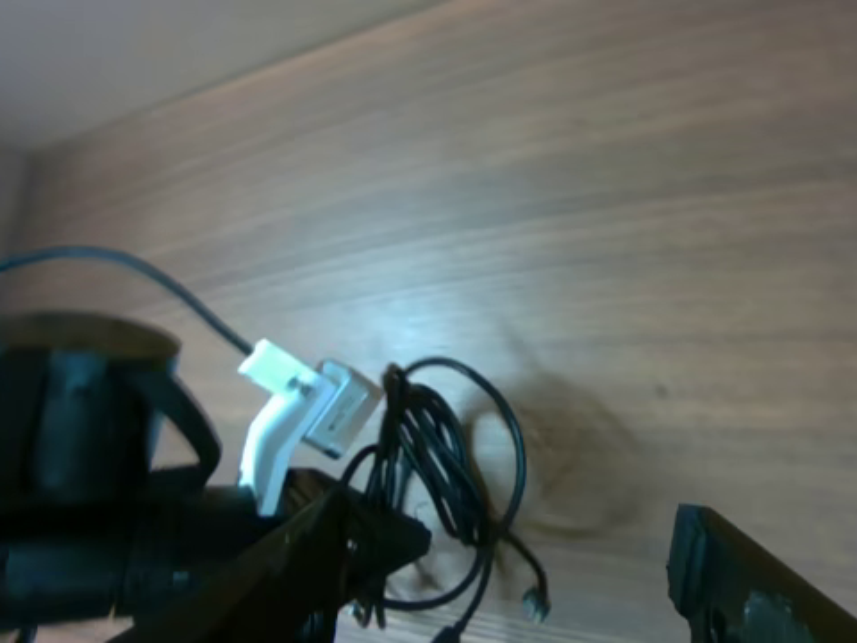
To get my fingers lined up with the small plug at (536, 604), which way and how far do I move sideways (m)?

0.01 meters to the right, approximately.

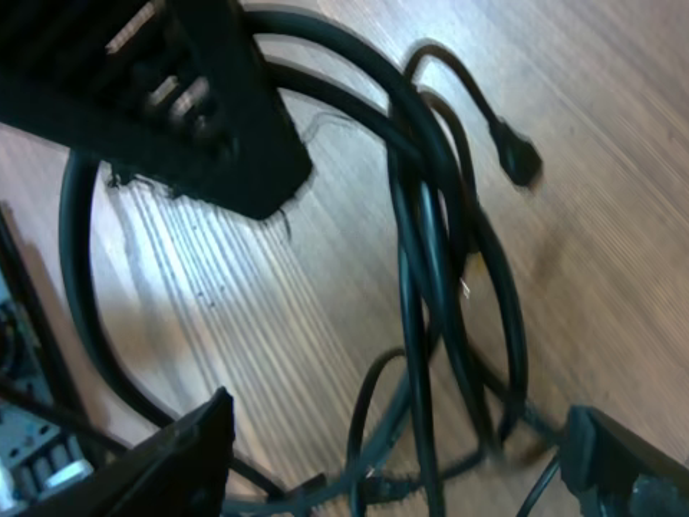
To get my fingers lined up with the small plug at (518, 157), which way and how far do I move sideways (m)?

0.08 meters to the right, approximately.

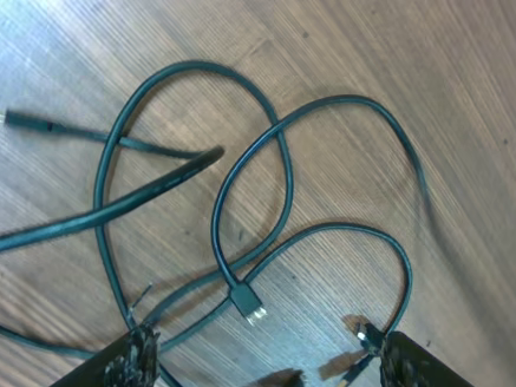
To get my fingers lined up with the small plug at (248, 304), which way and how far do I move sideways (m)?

0.02 meters to the left, approximately.

